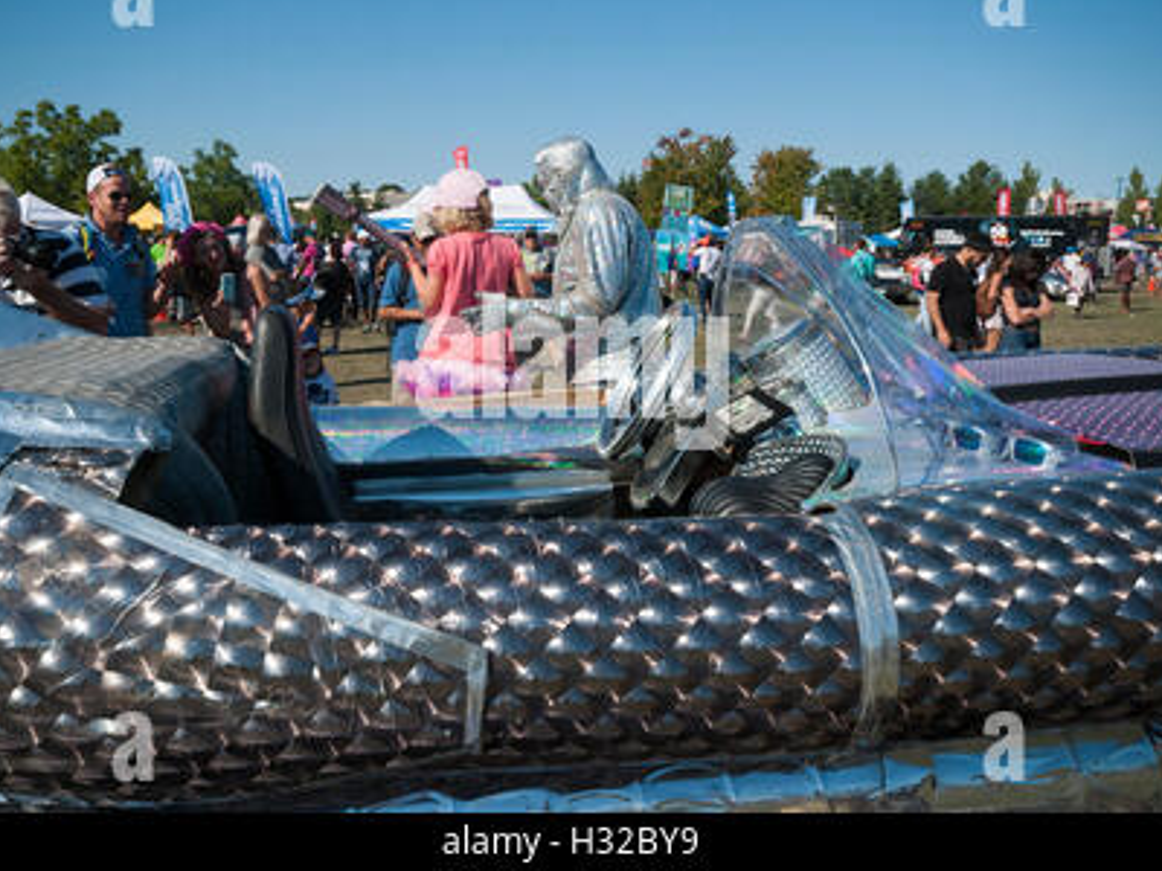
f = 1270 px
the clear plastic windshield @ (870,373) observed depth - 255.1 cm
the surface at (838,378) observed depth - 264.4 cm
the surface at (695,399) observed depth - 298.3 cm
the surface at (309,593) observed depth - 205.0 cm
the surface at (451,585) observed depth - 207.7 cm
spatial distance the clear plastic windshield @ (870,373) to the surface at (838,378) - 10.4 cm
